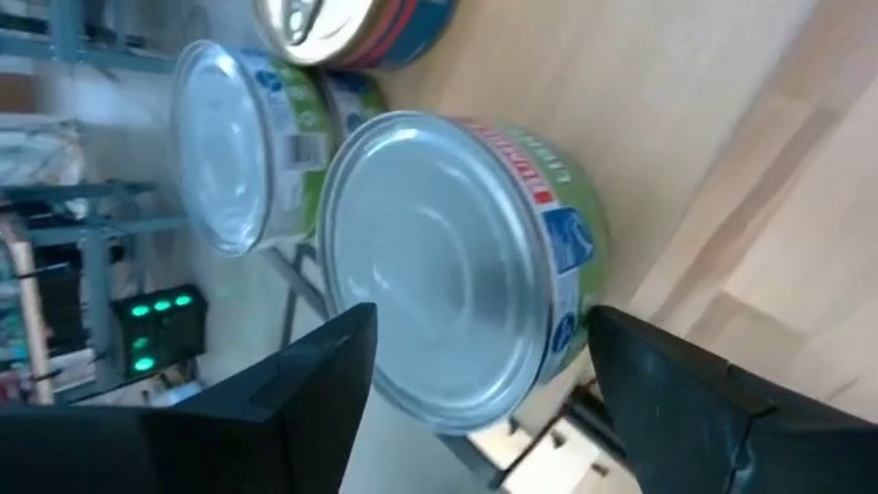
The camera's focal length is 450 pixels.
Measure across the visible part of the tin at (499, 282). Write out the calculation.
Real span ≈ 9.7 cm
Edges: (320, 256), (599, 297)
Span in pixels = √((599 - 320)² + (297 - 256)²) = 282 px
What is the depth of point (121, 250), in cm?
278.0
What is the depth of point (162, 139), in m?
2.702
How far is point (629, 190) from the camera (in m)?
0.145
